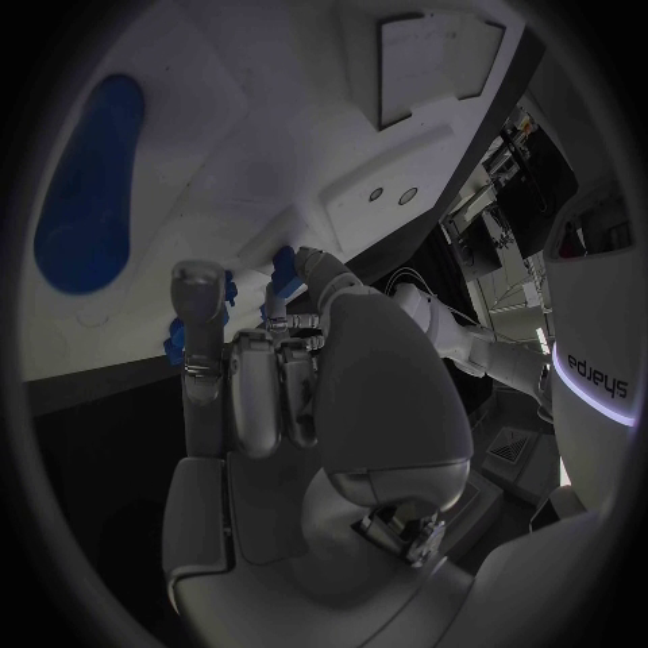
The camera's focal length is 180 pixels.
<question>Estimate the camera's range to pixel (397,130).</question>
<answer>about 8 cm</answer>
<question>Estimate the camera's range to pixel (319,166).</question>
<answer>about 9 cm</answer>
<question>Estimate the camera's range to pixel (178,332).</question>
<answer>about 13 cm</answer>
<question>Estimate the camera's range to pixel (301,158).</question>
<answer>about 8 cm</answer>
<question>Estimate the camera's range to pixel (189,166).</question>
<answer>about 5 cm</answer>
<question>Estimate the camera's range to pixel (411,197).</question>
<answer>about 16 cm</answer>
